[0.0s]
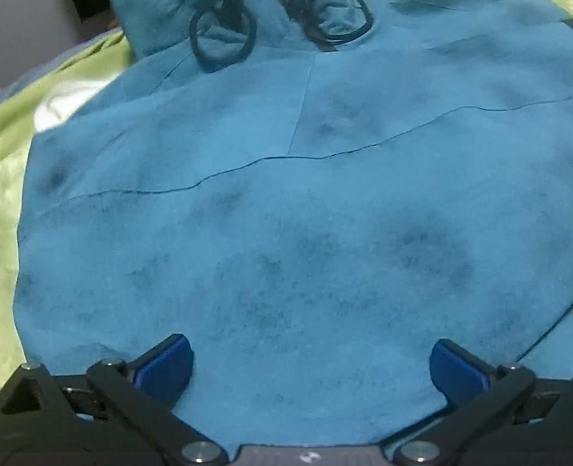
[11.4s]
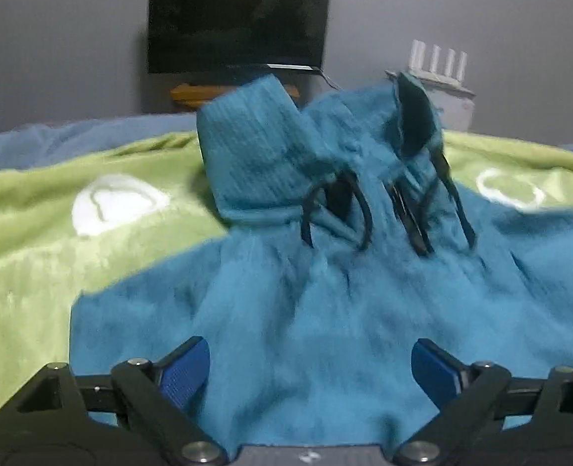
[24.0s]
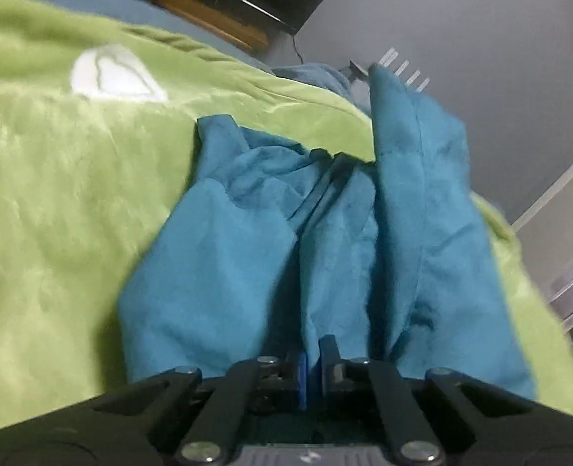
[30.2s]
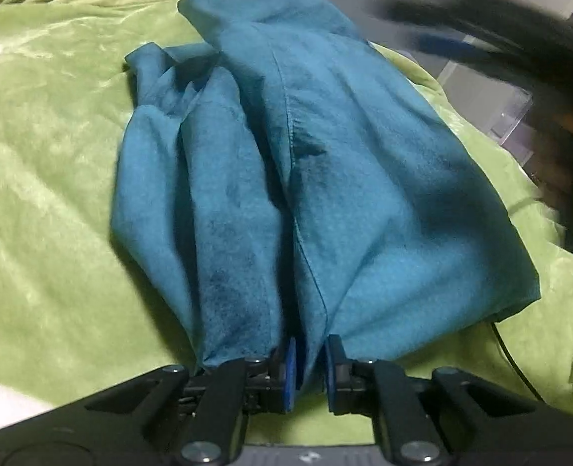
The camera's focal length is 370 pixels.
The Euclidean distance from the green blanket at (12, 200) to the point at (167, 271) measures 11.1 cm.
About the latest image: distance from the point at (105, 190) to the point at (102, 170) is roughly 1.8 cm
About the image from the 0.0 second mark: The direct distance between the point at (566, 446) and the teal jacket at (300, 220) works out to 15.7 cm.
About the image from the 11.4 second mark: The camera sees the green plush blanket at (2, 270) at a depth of 23.1 cm.
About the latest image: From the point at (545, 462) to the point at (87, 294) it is 19.5 cm.
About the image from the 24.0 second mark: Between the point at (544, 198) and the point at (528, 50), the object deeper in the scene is the point at (544, 198).
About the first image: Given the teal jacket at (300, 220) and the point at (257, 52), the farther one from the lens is the point at (257, 52).
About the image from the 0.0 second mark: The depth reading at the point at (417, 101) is 25.4 cm.
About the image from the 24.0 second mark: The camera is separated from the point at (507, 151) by 219.9 cm.
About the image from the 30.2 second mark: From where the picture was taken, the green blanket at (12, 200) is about 17.4 cm away.
